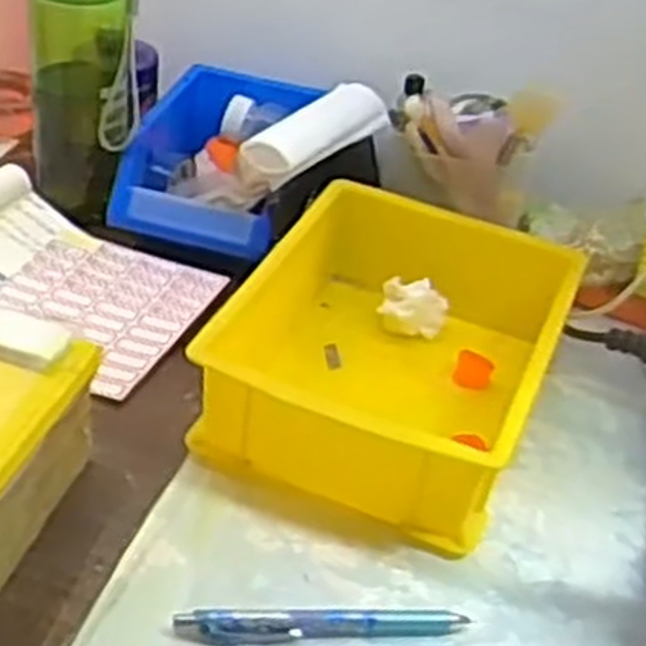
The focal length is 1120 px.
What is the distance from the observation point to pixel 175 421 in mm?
649

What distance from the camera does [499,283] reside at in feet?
2.36

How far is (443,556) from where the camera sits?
0.60 meters

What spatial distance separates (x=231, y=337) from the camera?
2.017 feet

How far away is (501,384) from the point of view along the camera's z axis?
26.78 inches

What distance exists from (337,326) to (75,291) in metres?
0.18

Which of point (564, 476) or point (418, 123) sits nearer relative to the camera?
point (564, 476)

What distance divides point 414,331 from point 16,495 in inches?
11.90

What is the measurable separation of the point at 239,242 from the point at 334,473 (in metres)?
0.22

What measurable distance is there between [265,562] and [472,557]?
4.35 inches

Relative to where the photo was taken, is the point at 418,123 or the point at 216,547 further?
the point at 418,123

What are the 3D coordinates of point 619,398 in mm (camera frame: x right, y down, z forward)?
(189, 49, 734)

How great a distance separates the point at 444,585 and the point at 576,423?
0.17 metres

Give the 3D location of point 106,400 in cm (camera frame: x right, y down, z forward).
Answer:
(-12.8, 4.6, 65.4)

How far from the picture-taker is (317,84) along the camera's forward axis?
869 mm

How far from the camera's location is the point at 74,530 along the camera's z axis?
57.4 centimetres

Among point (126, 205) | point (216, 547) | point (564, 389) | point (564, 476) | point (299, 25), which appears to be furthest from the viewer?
point (299, 25)

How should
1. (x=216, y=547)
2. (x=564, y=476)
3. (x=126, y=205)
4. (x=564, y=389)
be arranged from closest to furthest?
(x=216, y=547) → (x=564, y=476) → (x=564, y=389) → (x=126, y=205)

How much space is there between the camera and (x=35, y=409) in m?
0.52

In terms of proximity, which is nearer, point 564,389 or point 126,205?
point 564,389

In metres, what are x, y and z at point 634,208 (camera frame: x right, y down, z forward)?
(0.216, -0.079, 0.807)

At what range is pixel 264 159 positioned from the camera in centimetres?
74.2

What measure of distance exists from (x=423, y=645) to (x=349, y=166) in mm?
401
